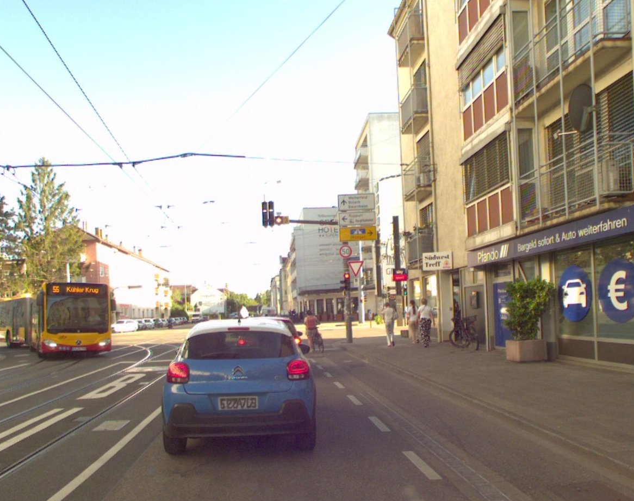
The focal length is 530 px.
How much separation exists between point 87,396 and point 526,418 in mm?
7819

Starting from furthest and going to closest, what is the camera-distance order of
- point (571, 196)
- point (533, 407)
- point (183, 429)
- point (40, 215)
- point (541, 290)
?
point (40, 215) > point (541, 290) > point (571, 196) > point (533, 407) > point (183, 429)

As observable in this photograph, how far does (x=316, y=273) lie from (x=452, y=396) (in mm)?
66101

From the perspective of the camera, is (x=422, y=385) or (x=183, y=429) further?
(x=422, y=385)

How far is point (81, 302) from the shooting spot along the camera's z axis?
20292mm

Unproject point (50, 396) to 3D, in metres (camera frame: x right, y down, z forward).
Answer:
(-5.29, 2.87, 9.97)

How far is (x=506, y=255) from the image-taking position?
1345 cm

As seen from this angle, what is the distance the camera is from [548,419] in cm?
650

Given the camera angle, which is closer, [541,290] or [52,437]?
[52,437]

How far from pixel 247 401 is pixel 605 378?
688 cm

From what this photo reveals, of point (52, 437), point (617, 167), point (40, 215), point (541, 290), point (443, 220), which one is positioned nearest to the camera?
point (52, 437)

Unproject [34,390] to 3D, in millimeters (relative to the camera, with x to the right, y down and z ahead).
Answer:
(-6227, 3043, 11030)

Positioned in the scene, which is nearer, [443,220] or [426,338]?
[426,338]

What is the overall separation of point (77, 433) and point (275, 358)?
312 centimetres

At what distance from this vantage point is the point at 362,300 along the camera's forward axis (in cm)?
5900

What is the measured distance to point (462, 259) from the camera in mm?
17516

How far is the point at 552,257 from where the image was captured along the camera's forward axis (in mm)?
12403

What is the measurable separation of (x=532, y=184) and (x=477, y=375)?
454 cm

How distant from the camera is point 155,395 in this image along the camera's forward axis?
32.6 feet

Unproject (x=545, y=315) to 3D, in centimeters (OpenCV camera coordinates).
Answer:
(530, 154, 1249)

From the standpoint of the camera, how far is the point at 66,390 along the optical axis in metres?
10.9

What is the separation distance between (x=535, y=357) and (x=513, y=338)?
0.70m

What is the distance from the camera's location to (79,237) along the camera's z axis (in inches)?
2434
